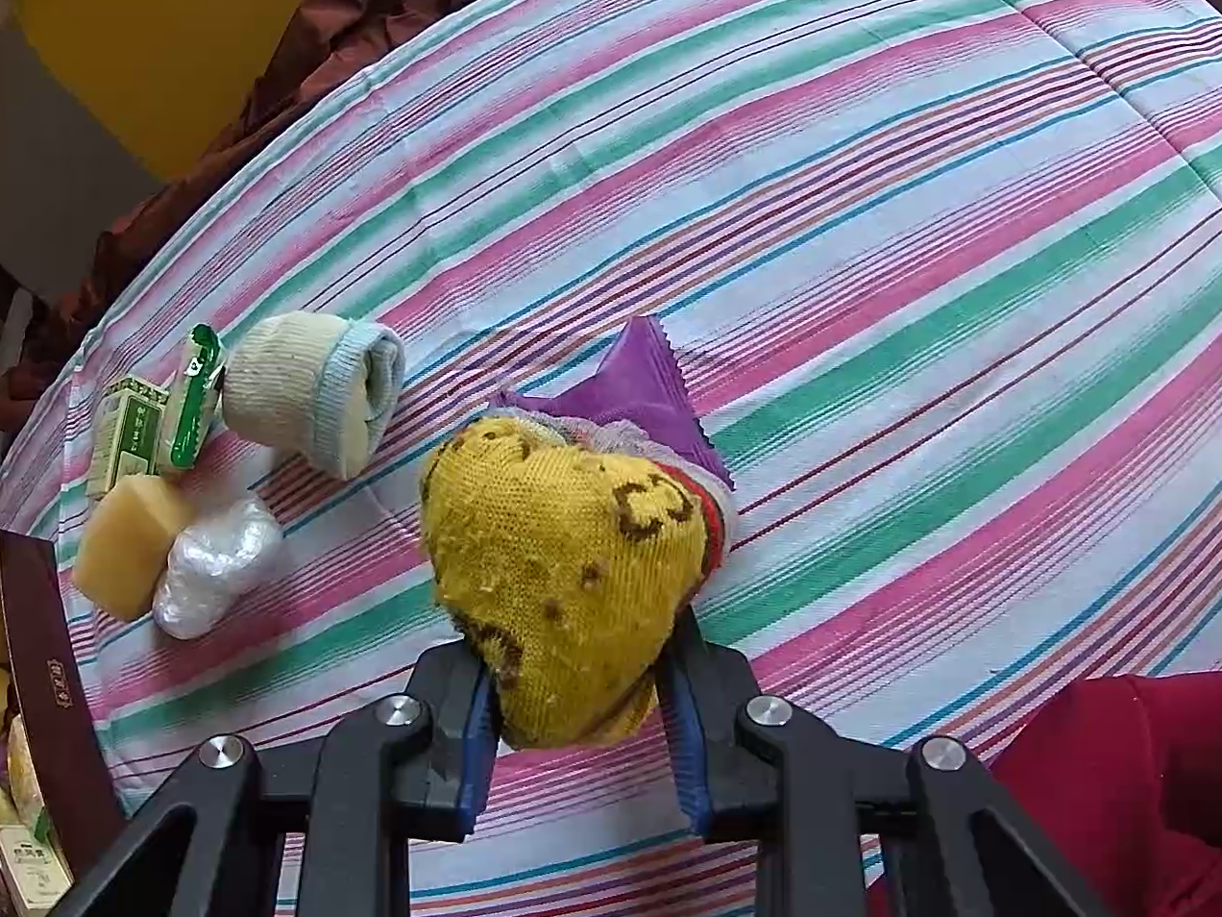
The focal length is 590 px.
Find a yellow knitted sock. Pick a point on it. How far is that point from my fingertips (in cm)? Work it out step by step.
Where the fingertips would meet: pixel (585, 602), depth ~ 12.9 cm
Yellow knitted sock: pixel (566, 558), depth ~ 8.5 cm
Forward = object depth - fingertip depth = 8.5 - 12.9 = -4.4 cm
Right of the fingertips ~ -0.3 cm
Down from the fingertips ~ -1.9 cm
Straight-line distance = sqrt(forward**2 + right**2 + down**2) = sqrt((-4.4)**2 + (-0.3)**2 + (-1.9)**2) = 4.8 cm
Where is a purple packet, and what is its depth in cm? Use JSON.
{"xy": [647, 385], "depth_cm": 15.7}
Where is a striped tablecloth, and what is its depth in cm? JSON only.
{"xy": [931, 203], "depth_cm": 17.0}
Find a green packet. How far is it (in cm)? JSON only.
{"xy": [196, 395], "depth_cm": 19.3}
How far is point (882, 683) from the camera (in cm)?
13.2
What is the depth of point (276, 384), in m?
0.194
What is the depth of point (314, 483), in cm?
22.5
